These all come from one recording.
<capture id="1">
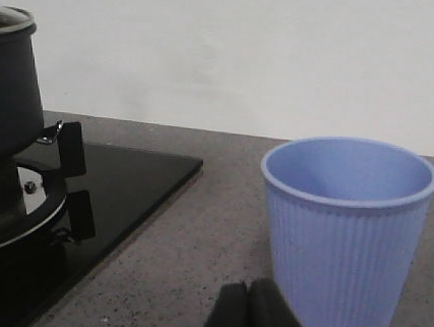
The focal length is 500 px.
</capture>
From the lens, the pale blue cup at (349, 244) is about 20.9 cm away.
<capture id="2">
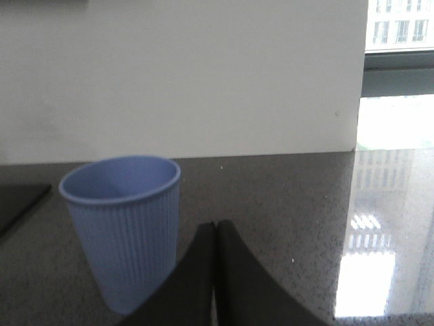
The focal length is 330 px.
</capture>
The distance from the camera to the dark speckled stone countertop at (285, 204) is 41.2 cm.
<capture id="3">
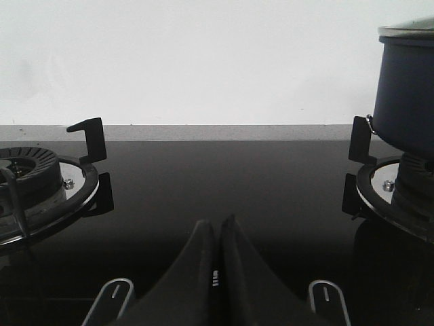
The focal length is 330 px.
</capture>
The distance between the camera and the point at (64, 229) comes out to 29.3 cm.
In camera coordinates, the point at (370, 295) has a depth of 21.5 cm.
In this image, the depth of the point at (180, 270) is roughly 8.1 cm.
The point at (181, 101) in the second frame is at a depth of 53.8 cm.
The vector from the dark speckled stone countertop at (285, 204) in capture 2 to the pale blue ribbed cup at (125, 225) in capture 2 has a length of 24.6 cm.
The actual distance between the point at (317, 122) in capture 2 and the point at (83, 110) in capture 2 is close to 38.3 cm.
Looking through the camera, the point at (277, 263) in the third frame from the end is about 24.6 cm away.
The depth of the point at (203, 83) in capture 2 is 53.0 cm.
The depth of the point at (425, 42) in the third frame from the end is 49.3 cm.
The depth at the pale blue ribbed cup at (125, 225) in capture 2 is 21.1 cm.
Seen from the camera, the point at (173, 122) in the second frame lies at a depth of 55.0 cm.
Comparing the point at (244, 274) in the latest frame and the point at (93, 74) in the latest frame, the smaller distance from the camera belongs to the point at (244, 274) in the latest frame.
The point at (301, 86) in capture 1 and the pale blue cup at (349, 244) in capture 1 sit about 36.5 cm from each other.
